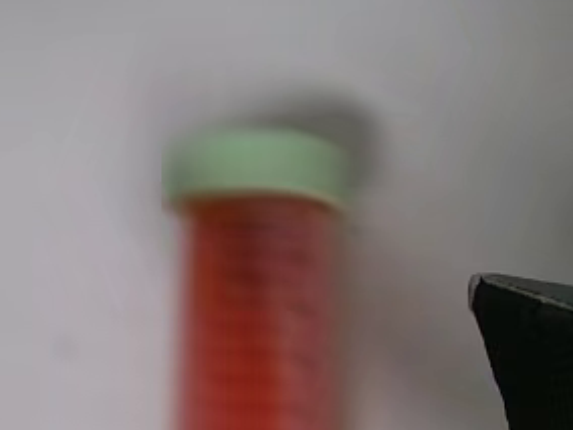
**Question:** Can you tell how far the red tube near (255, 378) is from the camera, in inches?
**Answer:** 5.5

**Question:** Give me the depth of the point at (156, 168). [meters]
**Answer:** 0.167

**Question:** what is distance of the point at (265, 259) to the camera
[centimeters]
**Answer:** 14.3

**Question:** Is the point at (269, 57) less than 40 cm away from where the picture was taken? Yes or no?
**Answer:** yes

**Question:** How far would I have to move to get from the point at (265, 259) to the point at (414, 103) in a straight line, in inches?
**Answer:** 1.9

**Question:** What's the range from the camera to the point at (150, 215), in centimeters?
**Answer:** 16.5

